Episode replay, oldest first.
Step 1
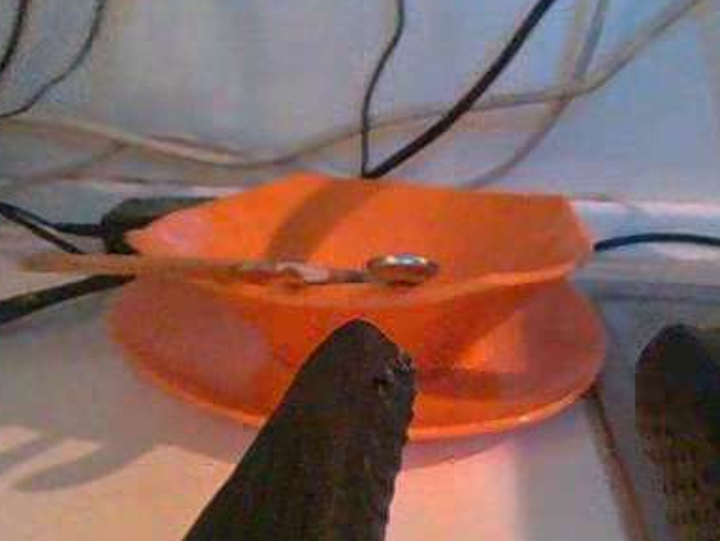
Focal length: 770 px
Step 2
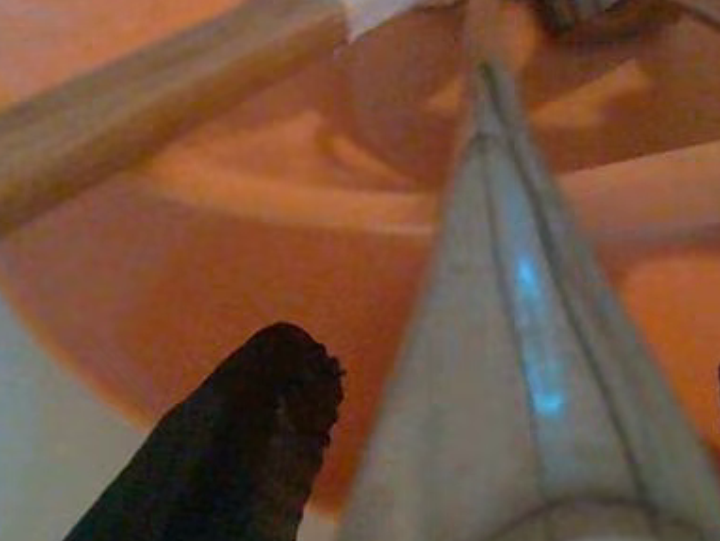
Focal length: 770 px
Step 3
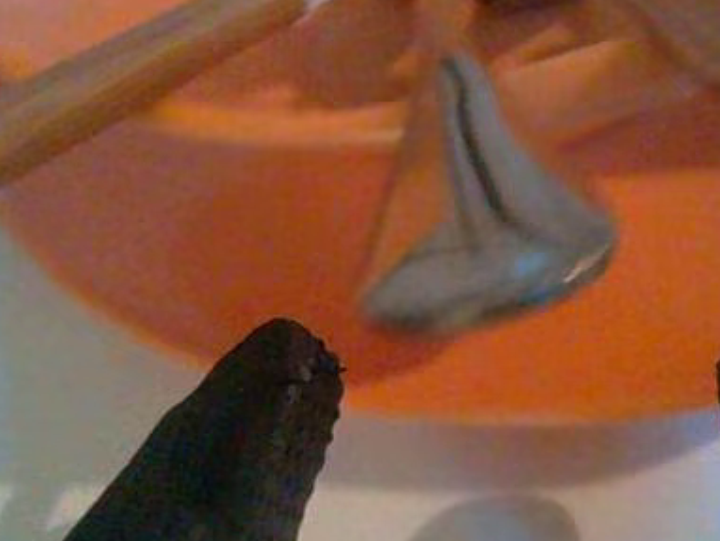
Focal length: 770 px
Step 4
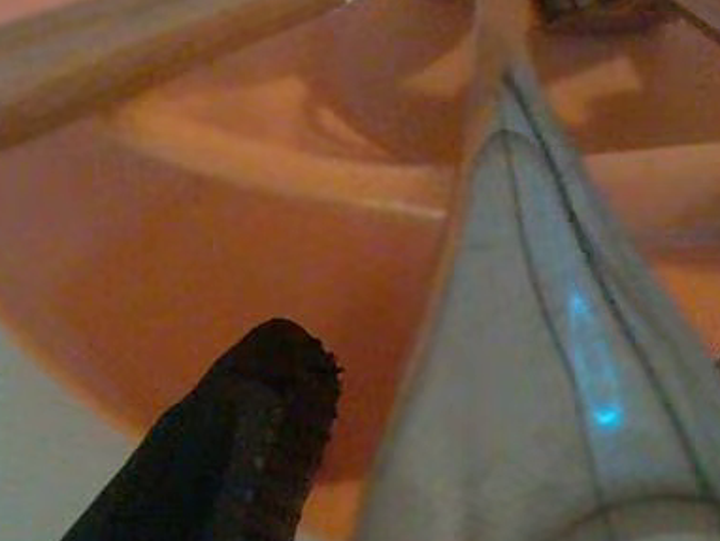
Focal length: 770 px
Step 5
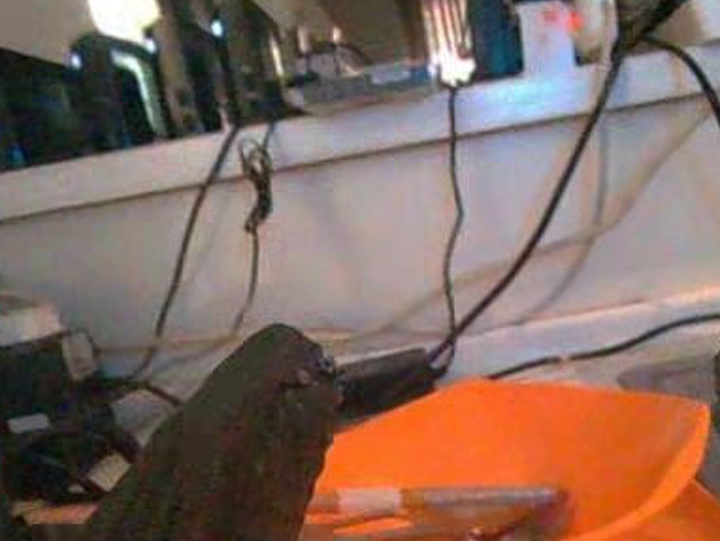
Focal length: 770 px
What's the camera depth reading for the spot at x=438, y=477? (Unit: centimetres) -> 39.2
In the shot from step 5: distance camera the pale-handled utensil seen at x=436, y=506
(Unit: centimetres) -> 34.2
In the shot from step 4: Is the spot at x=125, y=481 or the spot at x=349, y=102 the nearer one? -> spot at x=125, y=481
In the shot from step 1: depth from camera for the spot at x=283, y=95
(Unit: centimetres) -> 51.5
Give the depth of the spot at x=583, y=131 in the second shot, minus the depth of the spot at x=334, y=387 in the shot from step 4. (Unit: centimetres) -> 5.5
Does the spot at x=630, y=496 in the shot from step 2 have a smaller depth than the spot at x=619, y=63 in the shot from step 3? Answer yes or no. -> Yes
